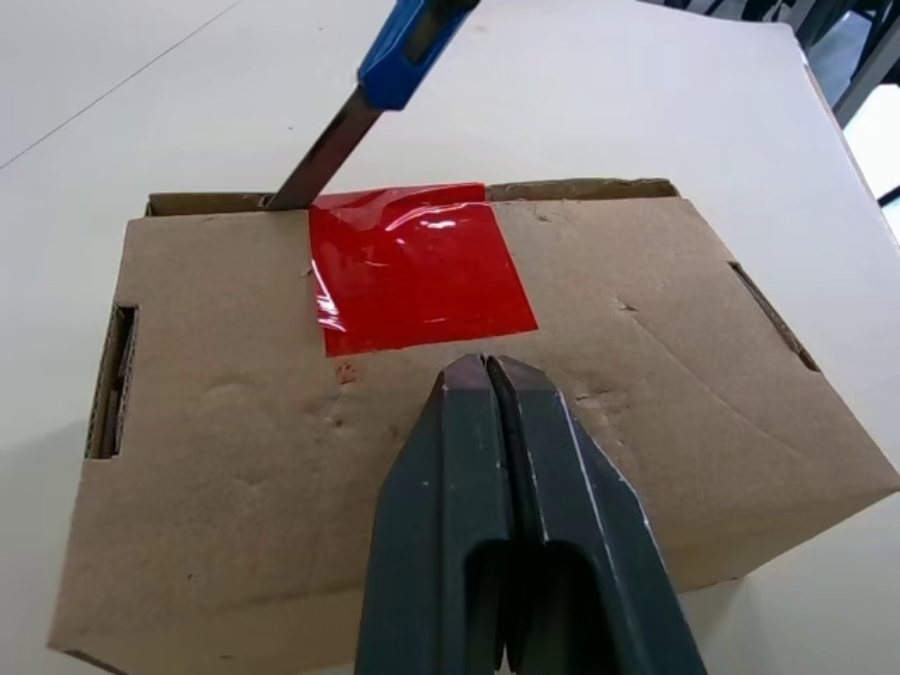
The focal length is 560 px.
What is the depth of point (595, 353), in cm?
11.1
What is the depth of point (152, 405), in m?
0.095
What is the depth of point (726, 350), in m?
0.116
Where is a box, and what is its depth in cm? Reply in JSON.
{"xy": [239, 460], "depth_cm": 9.0}
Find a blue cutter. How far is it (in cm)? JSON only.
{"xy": [419, 27], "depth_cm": 10.2}
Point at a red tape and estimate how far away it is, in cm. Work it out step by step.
Position in the image: (414, 267)
Edge pixels: (317, 278), (508, 253)
Size in the image = sqrt((508 - 317)^2 + (278 - 253)^2) = 193 px
Real size ≈ 4.3 cm
Depth = focal length * real size / size in the image = 560 * 4.3 / 193 = 12.5 cm
